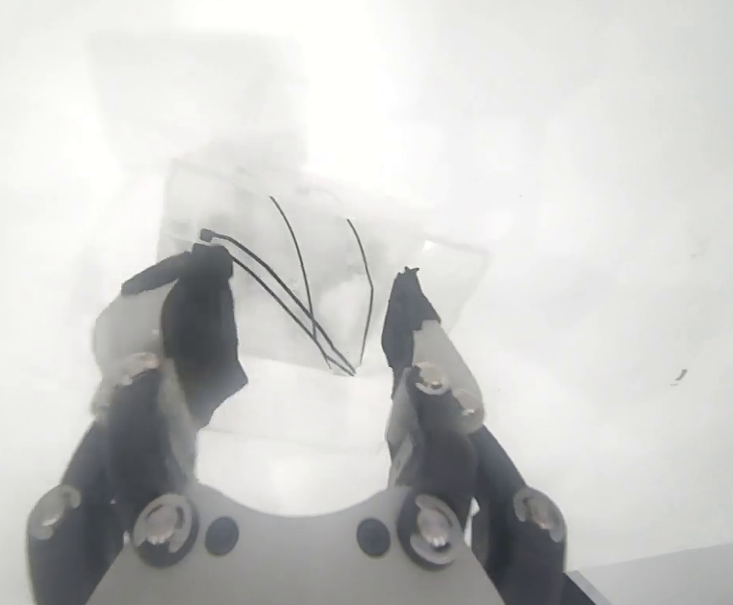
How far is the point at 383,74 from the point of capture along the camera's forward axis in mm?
120

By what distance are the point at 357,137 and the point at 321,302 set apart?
2.77 inches

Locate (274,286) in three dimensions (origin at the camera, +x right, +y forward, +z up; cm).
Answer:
(-4.2, 14.9, 0.7)

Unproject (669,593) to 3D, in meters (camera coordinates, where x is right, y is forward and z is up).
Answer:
(1.493, 2.188, -1.478)

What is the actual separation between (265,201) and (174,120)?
4.2 centimetres

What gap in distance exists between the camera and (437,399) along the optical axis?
0.087 metres

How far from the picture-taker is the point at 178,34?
0.099 metres

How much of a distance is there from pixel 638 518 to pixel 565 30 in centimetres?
32.8

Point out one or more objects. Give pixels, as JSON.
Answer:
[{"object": "zip ties", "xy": [323, 345]}, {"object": "clear box", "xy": [440, 253]}]

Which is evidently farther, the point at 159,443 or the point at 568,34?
the point at 568,34

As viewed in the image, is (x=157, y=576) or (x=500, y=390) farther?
(x=500, y=390)

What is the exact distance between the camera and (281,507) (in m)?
0.227

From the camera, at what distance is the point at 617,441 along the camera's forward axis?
0.823ft

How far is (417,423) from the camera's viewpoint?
0.083 metres

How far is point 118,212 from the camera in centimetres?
11.9

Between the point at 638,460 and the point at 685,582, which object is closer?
the point at 638,460

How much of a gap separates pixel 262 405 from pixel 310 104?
144mm

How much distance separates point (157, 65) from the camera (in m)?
0.101
